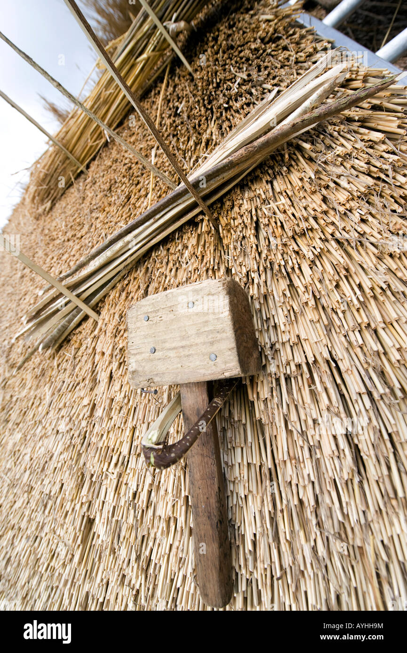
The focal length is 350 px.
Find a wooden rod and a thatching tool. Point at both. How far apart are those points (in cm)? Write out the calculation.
Wooden rod: at (207, 502), depth ≈ 37.4 cm
Thatching tool: at (195, 360), depth ≈ 37.6 cm
Gap in the image plane ≈ 15.4 cm
Depth gap = 37.6 − 37.4 = 0.2 cm
Straight-line distance = √(gap in the image plane² + depth gap²) = √(15.4² + 0.2²) = 15.4 cm
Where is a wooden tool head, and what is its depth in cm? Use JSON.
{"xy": [192, 335], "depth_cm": 38.2}
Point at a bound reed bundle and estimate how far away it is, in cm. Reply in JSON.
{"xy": [181, 202], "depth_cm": 50.2}
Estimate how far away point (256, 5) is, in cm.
53.8
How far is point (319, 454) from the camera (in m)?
0.36
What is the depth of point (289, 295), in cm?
40.5
